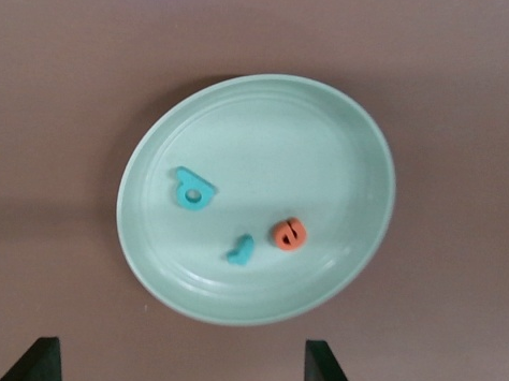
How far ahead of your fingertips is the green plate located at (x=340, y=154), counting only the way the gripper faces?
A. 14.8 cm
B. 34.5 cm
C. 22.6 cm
A.
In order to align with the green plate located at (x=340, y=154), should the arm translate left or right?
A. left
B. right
B.
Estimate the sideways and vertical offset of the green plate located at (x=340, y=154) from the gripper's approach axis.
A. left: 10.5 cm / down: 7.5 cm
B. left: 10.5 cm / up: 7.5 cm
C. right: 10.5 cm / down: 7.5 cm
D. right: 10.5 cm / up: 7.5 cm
D.
